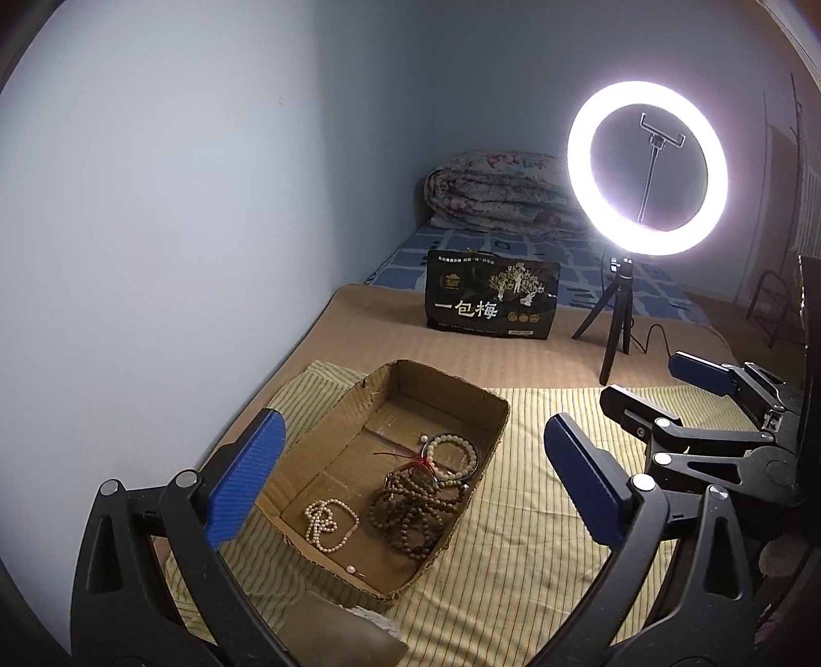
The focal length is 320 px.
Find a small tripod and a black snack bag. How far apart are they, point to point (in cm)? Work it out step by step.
Small tripod: at (625, 289), depth ≈ 41.2 cm
Black snack bag: at (490, 297), depth ≈ 53.6 cm
Offset in the image plane ≈ 20.0 cm
Depth offset = 53.6 - 41.2 = 12.4 cm
Straight-line distance = √(offset in the image plane² + depth offset²) = √(20.0² + 12.4²) = 23.5 cm
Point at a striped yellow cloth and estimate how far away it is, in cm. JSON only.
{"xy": [539, 538], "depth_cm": 24.8}
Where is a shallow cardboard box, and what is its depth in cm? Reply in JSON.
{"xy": [451, 395], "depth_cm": 38.8}
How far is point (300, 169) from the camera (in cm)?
48.8
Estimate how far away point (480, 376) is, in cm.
47.5
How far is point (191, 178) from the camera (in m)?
0.280
